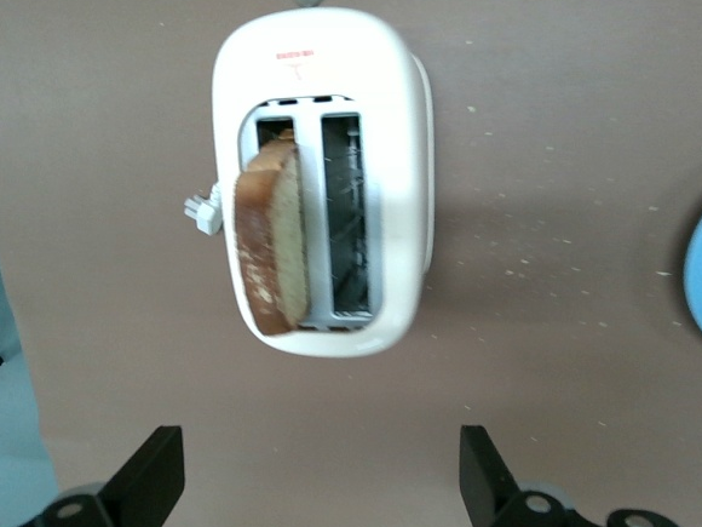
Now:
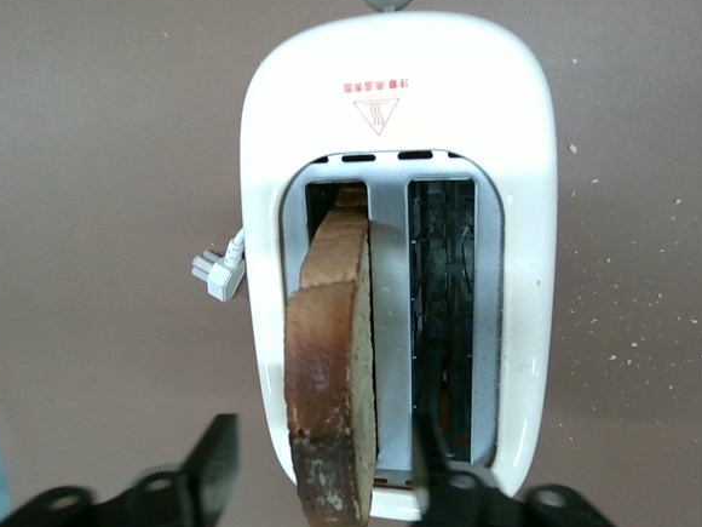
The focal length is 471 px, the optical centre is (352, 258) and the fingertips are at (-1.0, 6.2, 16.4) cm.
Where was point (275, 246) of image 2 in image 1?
[236, 162]
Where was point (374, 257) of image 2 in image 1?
[301, 169]
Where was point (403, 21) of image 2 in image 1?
[314, 12]
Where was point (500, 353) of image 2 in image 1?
[382, 230]
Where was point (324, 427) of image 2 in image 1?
[255, 244]
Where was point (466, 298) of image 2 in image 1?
[363, 201]
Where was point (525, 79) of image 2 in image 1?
[387, 48]
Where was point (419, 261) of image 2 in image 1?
[332, 175]
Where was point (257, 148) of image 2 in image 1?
[223, 96]
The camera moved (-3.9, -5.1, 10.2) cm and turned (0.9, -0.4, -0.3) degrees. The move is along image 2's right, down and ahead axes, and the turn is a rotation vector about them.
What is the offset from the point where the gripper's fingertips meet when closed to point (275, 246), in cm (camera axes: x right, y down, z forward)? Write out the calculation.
Same point in image 1: (236, 162)
Lens distortion: small
With the camera's turn undone = (236, 162) rotated by (-0.9, 0.4, 0.3) degrees = (240, 169)
Parallax in y = 169 - 246 = -77 px
Pixels from centre = 169 - 258 = -89 px
Depth = (focal length × move down - pixels from centre × move ahead) / parallax = (471 × (-5.1) - (-89) × 10.2) / (-77) = (-2402.1 - (-907.8)) / (-77) = -1494.3 / (-77) = 19.4 cm
Right of the camera = (x - centre x) × depth / focal length = (275 - 352) × 19.4 / 471 = -3.2 cm
Down from the camera = (y - centre y) × depth / focal length = (246 - 258) × 19.4 / 471 = -0.5 cm
From the fingertips = (right, down, depth) - fingertips = (-3.2, -0.5, 19.4) - (-1.0, 6.2, 16.4) = (-2.2, -6.7, 3.0) cm
Would the fingertips close on that exact spot? no
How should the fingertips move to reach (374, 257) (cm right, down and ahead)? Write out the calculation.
Same point in image 1: (301, 169)
Lens distortion: small
With the camera's turn undone = (301, 169) rotated by (-0.9, 0.4, 0.3) degrees = (305, 176)
Parallax in y = 176 - 257 = -81 px
Pixels from centre = 176 - 258 = -82 px
Depth = (focal length × move down - pixels from centre × move ahead) / parallax = (471 × (-5.1) - (-82) × 10.2) / (-81) = (-2402.1 - (-836.4)) / (-81) = -1565.7 / (-81) = 19.3 cm
Right of the camera = (x - centre x) × depth / focal length = (374 - 352) × 19.3 / 471 = 0.9 cm
Down from the camera = (y - centre y) × depth / focal length = (257 - 258) × 19.3 / 471 = 0.0 cm
From the fingertips = (right, down, depth) - fingertips = (0.9, 0.0, 19.3) - (-1.0, 6.2, 16.4) = (1.9, -6.2, 2.9) cm
Would the fingertips close on that exact spot? no
